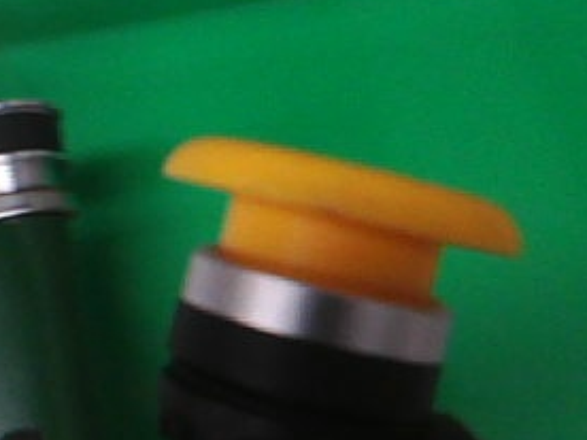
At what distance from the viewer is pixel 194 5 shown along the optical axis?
317 millimetres

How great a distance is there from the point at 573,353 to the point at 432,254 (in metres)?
0.226

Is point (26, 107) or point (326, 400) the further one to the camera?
point (26, 107)

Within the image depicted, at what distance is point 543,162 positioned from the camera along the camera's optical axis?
0.331 metres

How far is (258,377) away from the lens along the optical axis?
96 mm

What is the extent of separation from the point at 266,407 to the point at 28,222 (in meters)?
0.151

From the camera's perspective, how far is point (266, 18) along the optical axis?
326 millimetres

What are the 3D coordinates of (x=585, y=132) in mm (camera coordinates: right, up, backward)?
(91, 27, -335)

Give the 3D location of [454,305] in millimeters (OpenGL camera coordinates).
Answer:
(47, -25, -315)

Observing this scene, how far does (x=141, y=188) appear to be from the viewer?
1.003 feet

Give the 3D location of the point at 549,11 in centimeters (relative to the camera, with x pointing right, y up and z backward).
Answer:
(8.2, 6.7, -34.4)

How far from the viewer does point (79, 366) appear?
0.233 metres

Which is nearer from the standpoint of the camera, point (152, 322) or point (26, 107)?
point (26, 107)

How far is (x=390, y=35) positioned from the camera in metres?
0.332

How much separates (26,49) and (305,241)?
0.228m

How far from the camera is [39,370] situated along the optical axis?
228 millimetres

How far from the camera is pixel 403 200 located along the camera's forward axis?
9.8 cm

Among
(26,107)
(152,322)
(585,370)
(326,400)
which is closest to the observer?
(326,400)

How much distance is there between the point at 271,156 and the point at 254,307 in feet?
0.048

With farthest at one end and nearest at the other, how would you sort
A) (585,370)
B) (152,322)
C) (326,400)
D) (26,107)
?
(585,370) > (152,322) > (26,107) > (326,400)

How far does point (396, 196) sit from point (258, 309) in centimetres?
1.7

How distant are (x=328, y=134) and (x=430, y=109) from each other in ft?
0.110
